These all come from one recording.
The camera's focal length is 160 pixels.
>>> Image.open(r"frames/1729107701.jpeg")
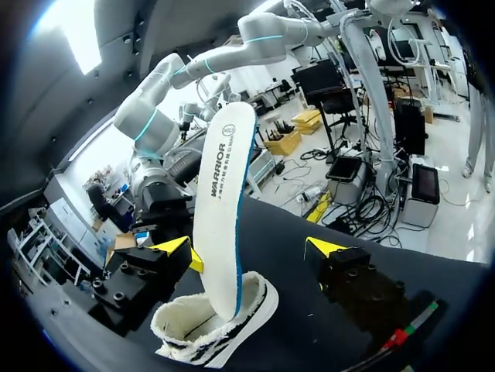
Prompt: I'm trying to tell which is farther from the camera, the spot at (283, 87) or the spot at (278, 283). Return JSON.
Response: {"estimate": "spot at (283, 87)"}

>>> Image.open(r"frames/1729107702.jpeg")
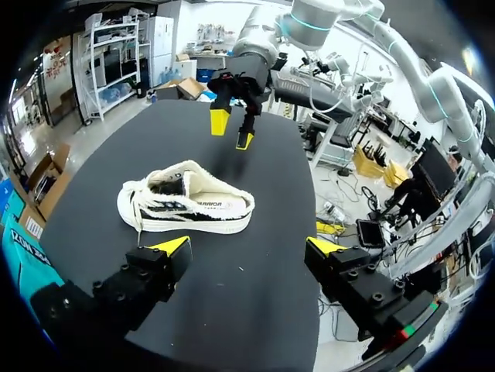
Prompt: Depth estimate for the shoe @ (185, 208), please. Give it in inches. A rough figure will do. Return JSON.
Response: {"estimate_in": 9}

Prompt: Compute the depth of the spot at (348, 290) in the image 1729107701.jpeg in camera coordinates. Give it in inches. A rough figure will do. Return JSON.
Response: {"estimate_in": 2}

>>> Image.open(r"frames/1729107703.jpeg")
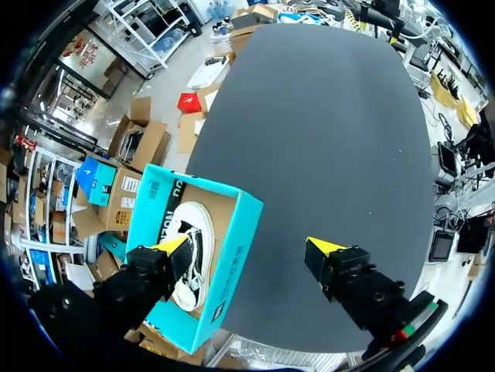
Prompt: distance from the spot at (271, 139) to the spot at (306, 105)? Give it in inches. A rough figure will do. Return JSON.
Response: {"estimate_in": 5}

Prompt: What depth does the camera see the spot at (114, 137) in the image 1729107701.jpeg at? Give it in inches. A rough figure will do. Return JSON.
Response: {"estimate_in": 123}

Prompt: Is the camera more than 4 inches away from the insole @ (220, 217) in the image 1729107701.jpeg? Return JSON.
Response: {"estimate": true}

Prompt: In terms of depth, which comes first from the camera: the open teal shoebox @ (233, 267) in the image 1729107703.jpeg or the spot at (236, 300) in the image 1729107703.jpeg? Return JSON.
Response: {"estimate": "open teal shoebox @ (233, 267) in the image 1729107703.jpeg"}

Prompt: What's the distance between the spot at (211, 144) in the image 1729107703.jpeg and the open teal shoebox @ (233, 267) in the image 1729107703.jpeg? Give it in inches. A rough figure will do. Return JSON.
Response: {"estimate_in": 12}

